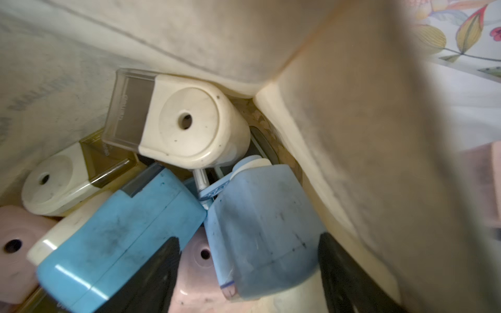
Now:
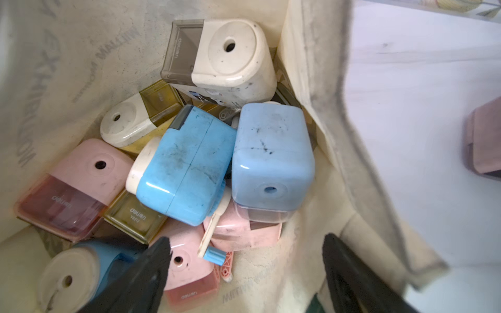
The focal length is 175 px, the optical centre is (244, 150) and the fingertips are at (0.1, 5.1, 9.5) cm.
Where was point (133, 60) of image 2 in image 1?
[71, 107]
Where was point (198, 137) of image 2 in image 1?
[153, 212]
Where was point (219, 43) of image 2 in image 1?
[172, 116]
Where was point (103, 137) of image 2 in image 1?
[25, 205]
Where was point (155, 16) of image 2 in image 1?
[95, 63]
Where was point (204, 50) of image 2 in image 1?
[154, 119]
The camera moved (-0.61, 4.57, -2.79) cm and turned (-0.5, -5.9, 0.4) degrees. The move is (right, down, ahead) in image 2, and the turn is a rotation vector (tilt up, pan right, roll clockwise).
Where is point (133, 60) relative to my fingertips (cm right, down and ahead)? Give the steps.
In image 1: (71, 107)
Lens distortion: small, but non-square pixels can throw off triangulation
Depth by eye: about 15.3 cm
Right of the camera: about -9.7 cm
Down from the camera: about -7.3 cm
Offset = (right, down, depth) - fingertips = (-9.7, -7.3, 15.3) - (0.1, 5.1, 9.5) = (-9.8, -12.4, 5.8) cm
Between the fingers? no
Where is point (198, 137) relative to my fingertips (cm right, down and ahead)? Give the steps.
In image 1: (153, 212)
Lens distortion: small
Corrected for the turn = (153, 212) rotated by (0.5, 5.9, -0.4) degrees = (175, 208)
Parallax in y = 208 - 137 = 71 px
Pixels from centre = 208 - 150 = 58 px
Depth = (focal length * move down - pixels from centre * move ahead) / parallax = (175 * 4.57 - 58 * (-2.79)) / 71 = (799.75 - (-161.82)) / 71 = 961.57 / 71 = 13.5 cm
Right of the camera = (x - centre x) * depth / focal length = (198 - 244) * 13.5 / 175 = -3.5 cm
Down from the camera = (y - centre y) * depth / focal length = (137 - 150) * 13.5 / 175 = -1.0 cm
Offset = (right, down, depth) - fingertips = (-3.5, -1.0, 13.5) - (0.1, 5.1, 9.5) = (-3.6, -6.1, 4.0) cm
Between the fingers? no
